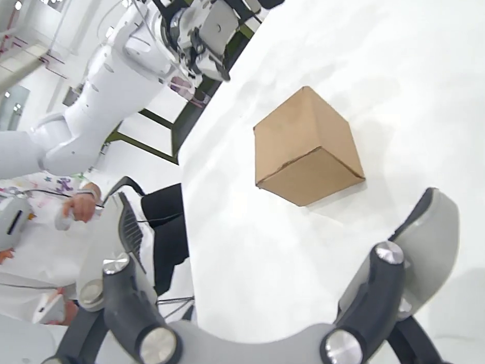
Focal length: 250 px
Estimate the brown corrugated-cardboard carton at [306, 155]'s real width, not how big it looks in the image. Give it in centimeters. 11.4
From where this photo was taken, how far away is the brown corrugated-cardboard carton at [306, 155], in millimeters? 218
